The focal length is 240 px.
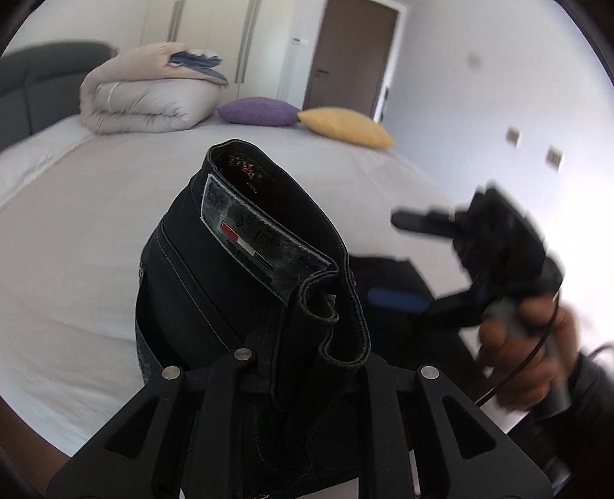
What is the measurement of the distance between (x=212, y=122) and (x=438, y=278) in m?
1.295

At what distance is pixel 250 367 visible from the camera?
0.080 m

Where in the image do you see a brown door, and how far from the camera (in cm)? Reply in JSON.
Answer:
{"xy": [353, 57], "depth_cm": 259.9}

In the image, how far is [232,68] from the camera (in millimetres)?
2070

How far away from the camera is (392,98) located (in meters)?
2.819

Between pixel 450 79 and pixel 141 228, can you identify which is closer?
pixel 141 228

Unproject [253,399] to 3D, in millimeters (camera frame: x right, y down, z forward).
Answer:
(-17, 52, 73)

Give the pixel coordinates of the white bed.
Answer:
(77,238)

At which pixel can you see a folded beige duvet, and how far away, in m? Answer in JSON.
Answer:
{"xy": [150, 96], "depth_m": 0.703}

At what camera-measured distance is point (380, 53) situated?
2553 mm

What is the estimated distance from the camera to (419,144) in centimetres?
223.6

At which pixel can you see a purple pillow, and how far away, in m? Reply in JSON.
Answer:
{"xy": [257, 111], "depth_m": 1.042}

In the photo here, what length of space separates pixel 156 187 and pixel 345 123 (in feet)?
2.957

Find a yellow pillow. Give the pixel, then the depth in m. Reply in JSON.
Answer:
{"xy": [345, 127], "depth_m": 1.034}

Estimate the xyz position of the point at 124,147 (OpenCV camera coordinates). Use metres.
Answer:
(-0.717, -0.422, 0.704)

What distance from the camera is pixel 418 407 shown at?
62 millimetres

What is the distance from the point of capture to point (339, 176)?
0.776 metres

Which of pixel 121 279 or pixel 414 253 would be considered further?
pixel 414 253

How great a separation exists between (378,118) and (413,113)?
105.9 cm

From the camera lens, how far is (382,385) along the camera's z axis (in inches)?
2.63

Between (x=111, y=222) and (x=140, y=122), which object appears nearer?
(x=111, y=222)

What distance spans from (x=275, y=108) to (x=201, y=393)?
4.207ft
